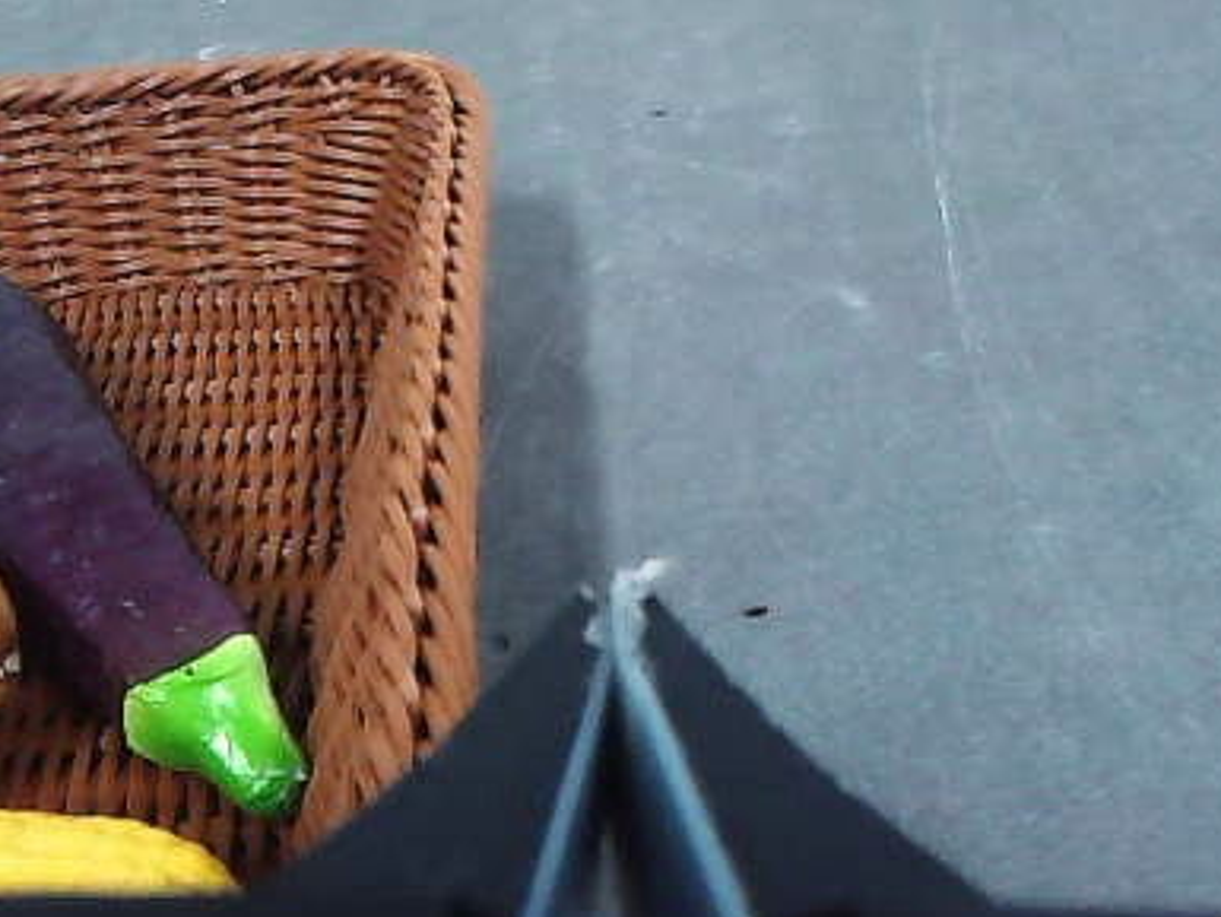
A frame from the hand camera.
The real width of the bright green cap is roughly 2 centimetres.
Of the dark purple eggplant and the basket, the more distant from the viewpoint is the basket.
